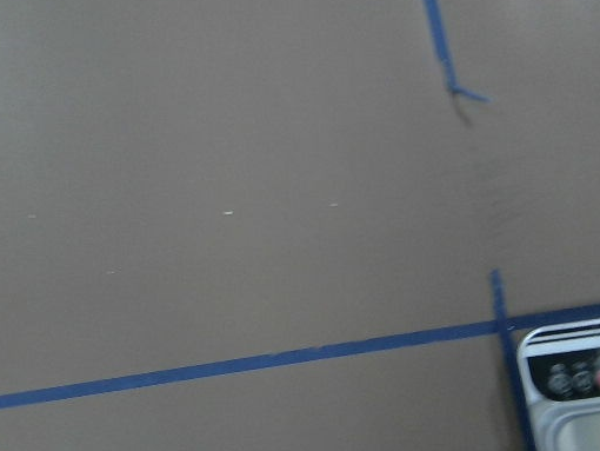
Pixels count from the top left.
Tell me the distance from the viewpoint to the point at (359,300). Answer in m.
0.397 m.
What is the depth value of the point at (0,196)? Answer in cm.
42.7 cm.
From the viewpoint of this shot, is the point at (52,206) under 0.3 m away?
No.
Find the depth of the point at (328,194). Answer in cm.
40.7 cm.
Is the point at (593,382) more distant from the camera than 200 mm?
Yes.
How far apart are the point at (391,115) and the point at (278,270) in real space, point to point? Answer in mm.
142 mm.
